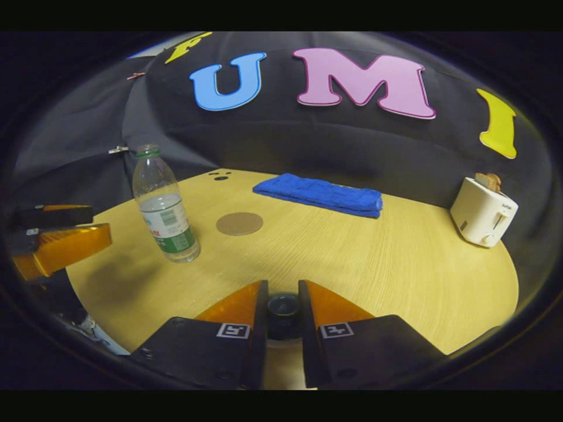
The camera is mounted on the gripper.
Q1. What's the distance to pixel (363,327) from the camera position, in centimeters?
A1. It's roughly 6.5 cm from the lens.

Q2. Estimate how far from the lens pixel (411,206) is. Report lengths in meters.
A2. Roughly 0.450 m from the viewpoint.

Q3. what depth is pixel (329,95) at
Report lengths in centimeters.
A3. Looks like 41.5 cm.

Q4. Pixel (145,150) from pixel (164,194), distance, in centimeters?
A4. About 7.4 cm apart.

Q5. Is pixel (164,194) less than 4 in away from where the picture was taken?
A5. no

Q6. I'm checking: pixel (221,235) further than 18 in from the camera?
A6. no

